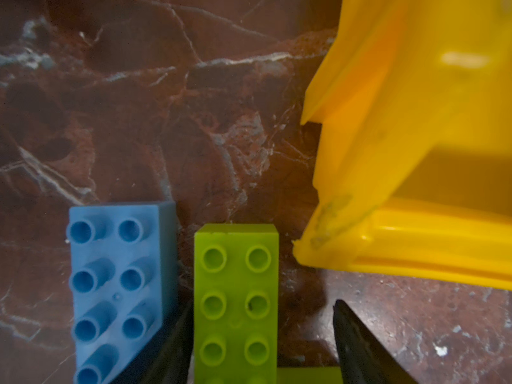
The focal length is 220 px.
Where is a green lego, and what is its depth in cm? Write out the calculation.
Location: (236, 250)
Endpoints: (194, 303), (277, 304)
Apparent span = √((277 - 194)² + (304 - 303)²) = 83 px
Physical span ≈ 3.1 cm
Distance from the camera = focal length × physical span / apparent span = 220 × 3.1 / 83 = 8.2 cm
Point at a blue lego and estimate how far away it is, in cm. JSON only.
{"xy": [122, 282], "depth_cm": 7.7}
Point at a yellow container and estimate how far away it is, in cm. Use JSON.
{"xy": [489, 120], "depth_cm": 10.3}
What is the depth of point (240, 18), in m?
0.097
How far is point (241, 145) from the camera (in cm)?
9.9
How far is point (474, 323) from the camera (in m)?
0.108
